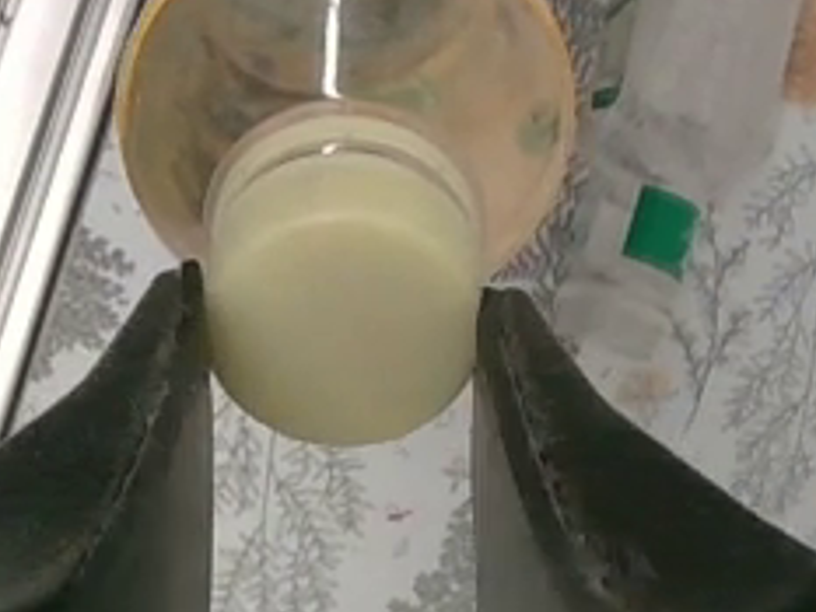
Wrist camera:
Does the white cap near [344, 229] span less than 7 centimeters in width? yes
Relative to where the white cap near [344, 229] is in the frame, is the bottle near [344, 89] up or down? up
